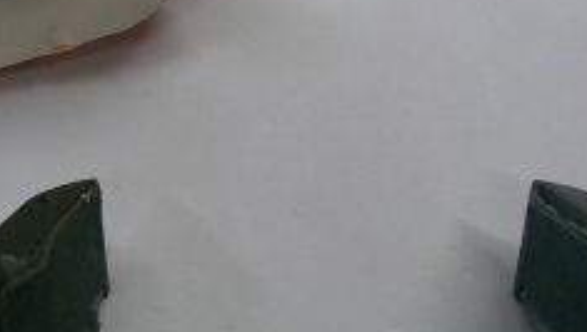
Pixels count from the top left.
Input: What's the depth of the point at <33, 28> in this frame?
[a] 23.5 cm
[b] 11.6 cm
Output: [b]
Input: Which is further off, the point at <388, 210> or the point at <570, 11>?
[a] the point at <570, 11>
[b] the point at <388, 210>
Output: [a]
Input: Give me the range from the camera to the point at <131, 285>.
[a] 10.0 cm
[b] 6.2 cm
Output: [a]
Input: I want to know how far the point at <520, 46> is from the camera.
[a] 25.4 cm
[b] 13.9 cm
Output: [b]
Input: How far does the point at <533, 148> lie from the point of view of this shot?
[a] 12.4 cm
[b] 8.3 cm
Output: [a]
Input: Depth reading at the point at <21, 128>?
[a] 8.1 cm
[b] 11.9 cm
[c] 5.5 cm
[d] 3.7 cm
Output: [b]
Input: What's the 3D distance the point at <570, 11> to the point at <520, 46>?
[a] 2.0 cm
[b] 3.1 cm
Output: [a]
